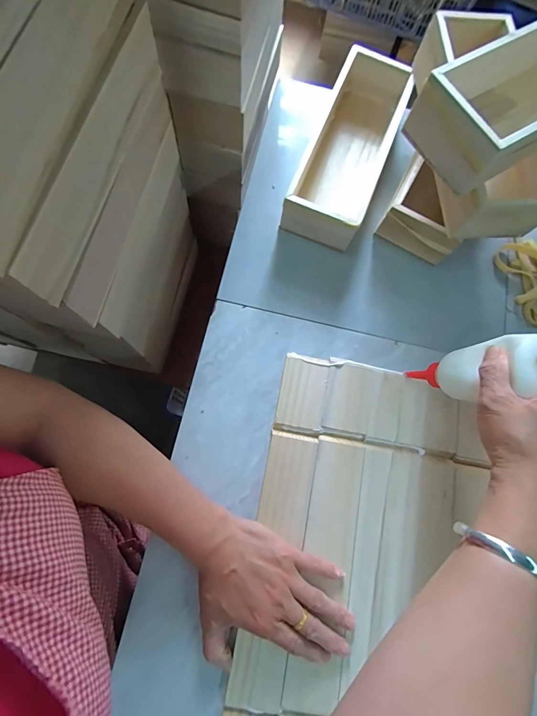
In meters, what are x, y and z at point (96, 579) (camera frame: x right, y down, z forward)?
(-0.190, 0.243, 0.360)

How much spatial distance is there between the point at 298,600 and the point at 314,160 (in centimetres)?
57.7

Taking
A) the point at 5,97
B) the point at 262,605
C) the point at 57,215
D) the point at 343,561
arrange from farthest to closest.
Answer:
the point at 343,561
the point at 262,605
the point at 57,215
the point at 5,97

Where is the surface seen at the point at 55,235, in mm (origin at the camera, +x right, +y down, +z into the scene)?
(-167, -96, 256)

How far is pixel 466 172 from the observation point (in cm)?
32.6

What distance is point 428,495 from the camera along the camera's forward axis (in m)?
0.391

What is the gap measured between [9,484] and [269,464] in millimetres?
252

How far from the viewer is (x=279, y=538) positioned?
0.359m

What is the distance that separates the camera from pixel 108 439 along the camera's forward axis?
299mm

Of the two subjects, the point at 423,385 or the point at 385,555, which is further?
the point at 423,385

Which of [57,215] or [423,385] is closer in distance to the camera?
[57,215]

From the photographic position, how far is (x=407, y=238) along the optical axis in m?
0.462

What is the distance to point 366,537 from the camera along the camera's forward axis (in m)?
0.375

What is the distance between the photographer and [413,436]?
15.88 inches

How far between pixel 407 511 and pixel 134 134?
0.508 metres

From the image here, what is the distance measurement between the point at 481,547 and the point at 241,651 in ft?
0.890

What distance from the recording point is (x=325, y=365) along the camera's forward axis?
16.54 inches

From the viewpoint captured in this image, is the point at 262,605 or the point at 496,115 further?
the point at 496,115

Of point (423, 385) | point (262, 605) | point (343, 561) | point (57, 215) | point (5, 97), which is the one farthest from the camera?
point (423, 385)

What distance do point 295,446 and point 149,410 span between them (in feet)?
1.146

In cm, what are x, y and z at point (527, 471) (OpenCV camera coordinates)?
(19.2, 8.4, 24.2)

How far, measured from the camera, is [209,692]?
0.334 m

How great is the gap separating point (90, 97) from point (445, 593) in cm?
45.3
